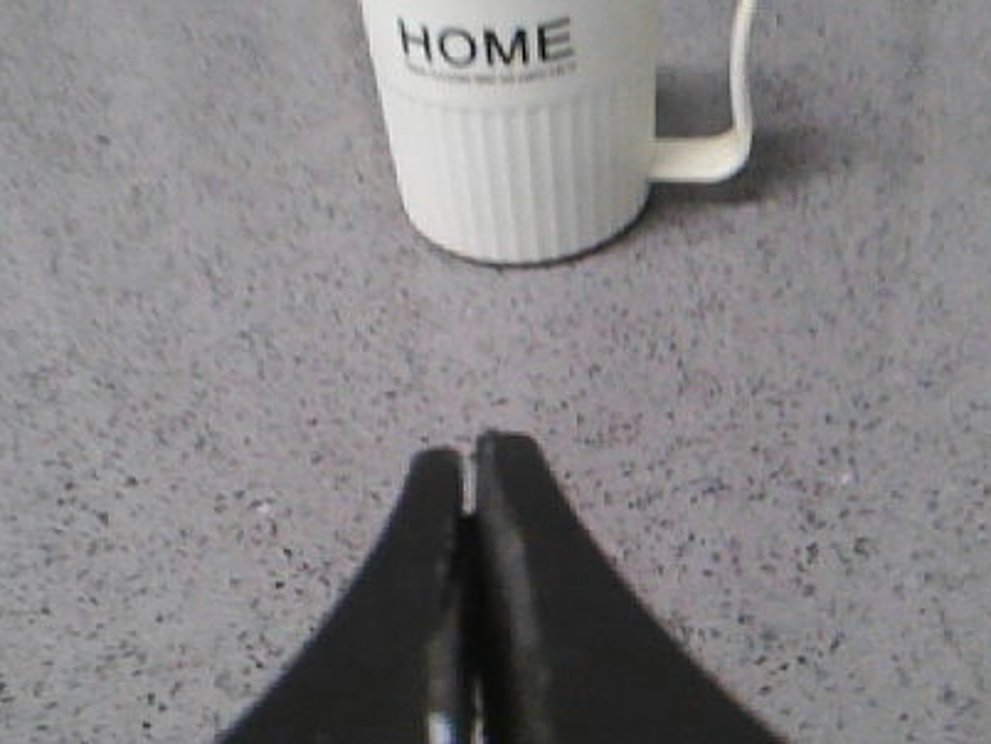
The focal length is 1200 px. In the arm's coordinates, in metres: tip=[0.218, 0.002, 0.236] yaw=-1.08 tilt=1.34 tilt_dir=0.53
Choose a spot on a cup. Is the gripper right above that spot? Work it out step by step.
Cup: pixel (538, 149)
Where the gripper would land: below the image
Error right in the image: about 0.006 m
Error up in the image: about 0.174 m
Image right, in the arm's axes = (cos(yaw), sin(yaw)) = (cos(-1.08), sin(-1.08)) = (0.471, -0.882)
Image up, in the arm's axes = (-sin(yaw), cos(yaw)) = (0.882, 0.471)
Move = error right * image right + error up * image up = 0.006 * (0.471, -0.882) + 0.174 * (0.882, 0.471) = (0.156, 0.077) m
Goal = tip + move = (0.218, 0.002) + (0.156, 0.077) = (0.374, 0.079) m
Distance to move = sqrt(0.156^2 + 0.077^2) = 0.174 m
Lined up (within 0.02 m)? 0.174 >= 0.02, so no
